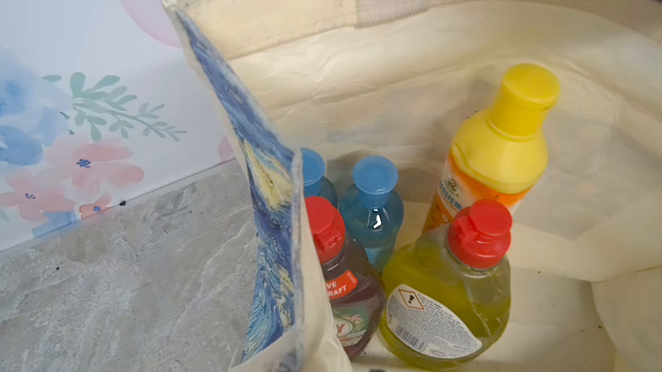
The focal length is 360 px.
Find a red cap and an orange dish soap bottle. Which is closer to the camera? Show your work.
Red cap: at (479, 228), depth ≈ 18.0 cm
Orange dish soap bottle: at (497, 159), depth ≈ 20.4 cm
Compare the depths: 18.0 < 20.4
Closer to the camera: red cap
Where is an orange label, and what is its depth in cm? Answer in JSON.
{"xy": [341, 286], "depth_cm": 20.9}
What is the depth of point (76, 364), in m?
0.34
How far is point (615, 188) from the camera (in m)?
0.24
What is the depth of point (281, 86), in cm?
17.6
